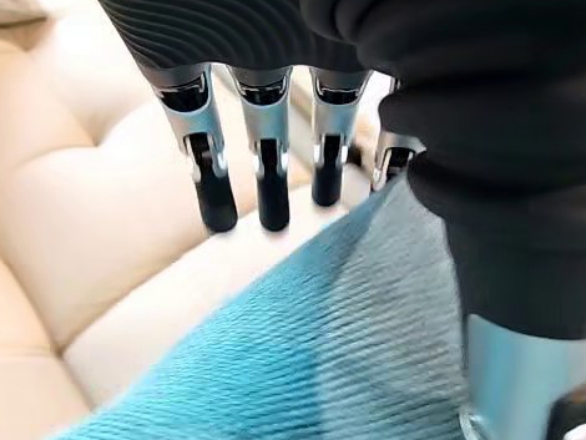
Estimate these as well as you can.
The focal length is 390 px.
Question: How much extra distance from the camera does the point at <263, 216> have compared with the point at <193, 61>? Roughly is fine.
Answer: 4 inches

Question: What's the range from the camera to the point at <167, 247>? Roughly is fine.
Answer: 16 inches

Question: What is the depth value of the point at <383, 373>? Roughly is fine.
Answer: 4 inches

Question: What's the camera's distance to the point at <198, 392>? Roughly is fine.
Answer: 4 inches

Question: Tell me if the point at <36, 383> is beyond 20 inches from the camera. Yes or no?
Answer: no

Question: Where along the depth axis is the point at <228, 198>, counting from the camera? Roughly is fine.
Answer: 7 inches

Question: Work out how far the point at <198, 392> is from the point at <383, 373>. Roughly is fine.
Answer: 2 inches

